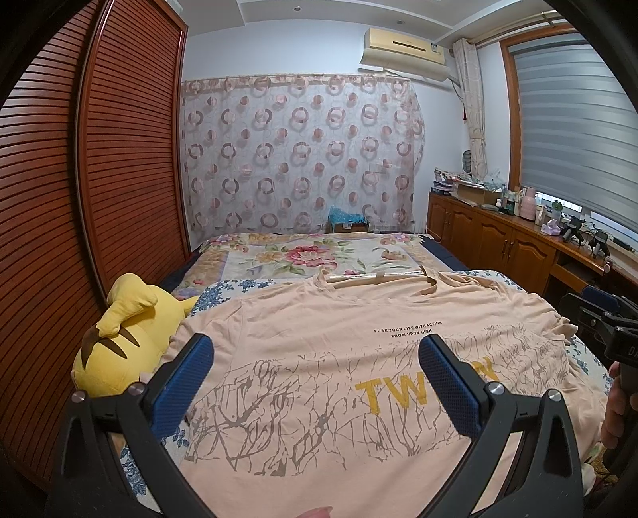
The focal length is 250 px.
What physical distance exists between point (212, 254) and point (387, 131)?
179.5cm

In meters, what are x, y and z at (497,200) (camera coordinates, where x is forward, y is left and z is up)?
(1.514, -1.423, 0.505)

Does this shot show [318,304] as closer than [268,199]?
Yes

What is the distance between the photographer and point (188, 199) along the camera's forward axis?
198.5cm

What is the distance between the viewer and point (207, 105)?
1.67m

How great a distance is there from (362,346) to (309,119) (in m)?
2.06

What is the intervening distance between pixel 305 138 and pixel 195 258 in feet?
4.55

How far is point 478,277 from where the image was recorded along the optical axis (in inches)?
17.28

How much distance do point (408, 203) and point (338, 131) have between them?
0.93 m

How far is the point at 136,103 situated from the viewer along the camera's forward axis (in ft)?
1.97

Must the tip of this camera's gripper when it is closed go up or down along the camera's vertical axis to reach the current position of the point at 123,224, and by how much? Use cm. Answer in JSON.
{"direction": "up", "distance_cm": 17.6}

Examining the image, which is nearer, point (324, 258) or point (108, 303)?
point (108, 303)

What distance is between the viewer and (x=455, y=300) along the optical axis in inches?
15.14

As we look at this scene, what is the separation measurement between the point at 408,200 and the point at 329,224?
0.81m

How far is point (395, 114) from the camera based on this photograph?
1.86 meters

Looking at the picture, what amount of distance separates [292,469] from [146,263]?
38.50 inches

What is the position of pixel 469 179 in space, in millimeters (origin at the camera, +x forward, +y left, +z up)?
(1719, -1299, 727)

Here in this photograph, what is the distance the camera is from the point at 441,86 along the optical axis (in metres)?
1.76

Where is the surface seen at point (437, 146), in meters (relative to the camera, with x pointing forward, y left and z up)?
(2.036, -1.197, 1.178)

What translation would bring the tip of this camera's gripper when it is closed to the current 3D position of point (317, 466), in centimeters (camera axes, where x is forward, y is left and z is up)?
(2.4, -0.1, -13.5)

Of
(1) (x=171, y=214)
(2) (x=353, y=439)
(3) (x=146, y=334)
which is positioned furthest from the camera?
(1) (x=171, y=214)

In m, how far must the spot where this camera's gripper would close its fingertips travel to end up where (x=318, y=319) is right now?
0.23

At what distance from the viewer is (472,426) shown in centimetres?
5.4

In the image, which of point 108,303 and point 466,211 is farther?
point 466,211

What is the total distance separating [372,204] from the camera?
2.19 meters

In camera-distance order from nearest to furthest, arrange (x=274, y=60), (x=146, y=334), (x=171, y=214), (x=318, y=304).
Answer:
(x=318, y=304)
(x=146, y=334)
(x=171, y=214)
(x=274, y=60)

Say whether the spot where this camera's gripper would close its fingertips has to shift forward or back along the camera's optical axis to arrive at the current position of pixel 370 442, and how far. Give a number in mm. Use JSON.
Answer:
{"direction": "forward", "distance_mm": 44}
